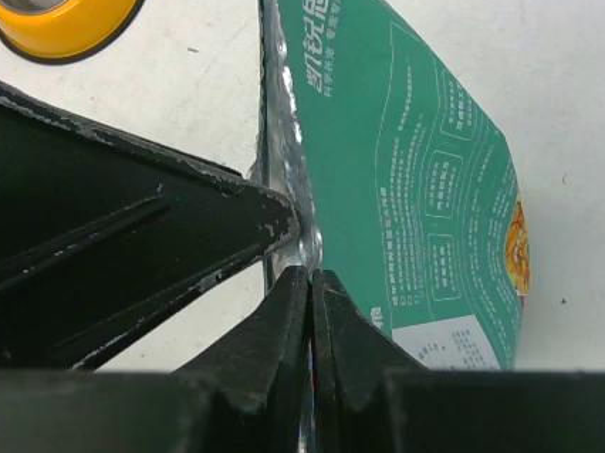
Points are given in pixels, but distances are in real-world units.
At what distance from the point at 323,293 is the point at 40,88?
0.608 metres

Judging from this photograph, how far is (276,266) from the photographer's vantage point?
151mm

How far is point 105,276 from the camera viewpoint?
122 mm

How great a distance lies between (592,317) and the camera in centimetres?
45.3

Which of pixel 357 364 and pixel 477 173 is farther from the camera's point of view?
pixel 477 173

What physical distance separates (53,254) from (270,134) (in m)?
0.066

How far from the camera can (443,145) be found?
0.229 metres

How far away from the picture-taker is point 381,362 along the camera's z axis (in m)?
0.084

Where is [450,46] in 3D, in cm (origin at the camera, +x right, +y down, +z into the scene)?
(13.7, -16.6, 50.4)

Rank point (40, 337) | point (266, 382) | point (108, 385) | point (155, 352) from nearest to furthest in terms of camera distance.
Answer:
point (108, 385), point (266, 382), point (40, 337), point (155, 352)

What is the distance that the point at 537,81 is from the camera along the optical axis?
1.575ft

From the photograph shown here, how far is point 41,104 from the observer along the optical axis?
4.44 inches

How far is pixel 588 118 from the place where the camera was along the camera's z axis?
46.6cm

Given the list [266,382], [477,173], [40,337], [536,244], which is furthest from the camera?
[536,244]

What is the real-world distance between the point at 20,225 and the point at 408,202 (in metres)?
0.143

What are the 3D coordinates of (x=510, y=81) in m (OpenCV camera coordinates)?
(0.185, -0.129, 0.486)

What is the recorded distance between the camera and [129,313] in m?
0.125

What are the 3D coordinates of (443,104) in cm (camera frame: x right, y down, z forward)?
(5.7, -4.9, 22.2)

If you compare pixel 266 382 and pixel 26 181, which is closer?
pixel 266 382

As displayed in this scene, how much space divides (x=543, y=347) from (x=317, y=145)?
1.251ft

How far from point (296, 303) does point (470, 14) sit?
1.523 feet
